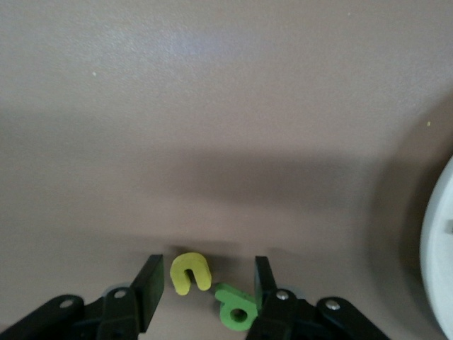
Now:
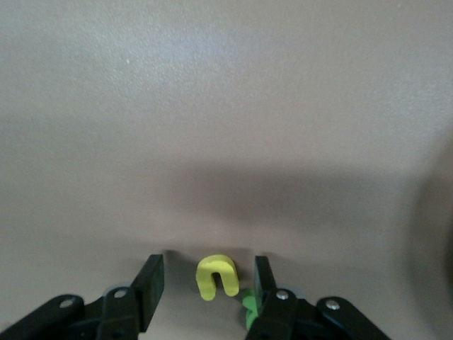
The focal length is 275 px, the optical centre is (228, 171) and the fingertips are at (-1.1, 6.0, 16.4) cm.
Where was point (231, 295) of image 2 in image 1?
[203, 289]
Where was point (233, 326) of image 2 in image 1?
[209, 319]
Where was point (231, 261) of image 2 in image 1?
[204, 257]
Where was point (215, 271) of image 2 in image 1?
[188, 267]
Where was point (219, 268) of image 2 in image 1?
[192, 264]
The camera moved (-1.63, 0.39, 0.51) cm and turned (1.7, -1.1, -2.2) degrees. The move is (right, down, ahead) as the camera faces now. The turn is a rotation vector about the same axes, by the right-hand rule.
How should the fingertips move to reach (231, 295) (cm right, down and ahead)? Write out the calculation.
Same point in image 1: (203, 289)
Lens distortion: small
Corrected for the turn = (203, 289) rotated by (-1.7, 1.1, 2.2) degrees = (203, 298)
Shift in x = 203 - 231 = -28 px
Pixels from centre = 203 - 228 = -25 px
Depth = (focal length × move right - pixels from centre × move ahead) / shift = (275 × (-1.63) - (-25) × 0.51) / (-28) = (-448.25 - (-12.75)) / (-28) = -435.5 / (-28) = 15.6 cm
Right of the camera = (x - centre x) × depth / focal length = (231 - 228) × 15.6 / 275 = 0.2 cm
Down from the camera = (y - centre y) × depth / focal length = (295 - 171) × 15.6 / 275 = 7.0 cm
Offset = (right, down, depth) - fingertips = (0.2, 7.0, 15.6) - (-1.1, 6.0, 16.4) = (1.3, 1.0, -0.8) cm
Is that point where the fingertips would close? maybe
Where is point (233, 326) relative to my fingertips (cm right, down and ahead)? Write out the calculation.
Same point in image 1: (209, 319)
Lens distortion: small
Corrected for the turn = (209, 319) rotated by (-1.7, 1.1, 2.2) degrees = (208, 329)
Shift in x = 208 - 233 = -25 px
Pixels from centre = 208 - 228 = -20 px
Depth = (focal length × move right - pixels from centre × move ahead) / shift = (275 × (-1.63) - (-20) × 0.51) / (-25) = (-448.25 - (-10.2)) / (-25) = -438.05 / (-25) = 17.5 cm
Right of the camera = (x - centre x) × depth / focal length = (233 - 228) × 17.5 / 275 = 0.3 cm
Down from the camera = (y - centre y) × depth / focal length = (326 - 171) × 17.5 / 275 = 9.9 cm
Offset = (right, down, depth) - fingertips = (0.3, 9.9, 17.5) - (-1.1, 6.0, 16.4) = (1.4, 3.9, 1.1) cm
Is that point where the fingertips would close? no
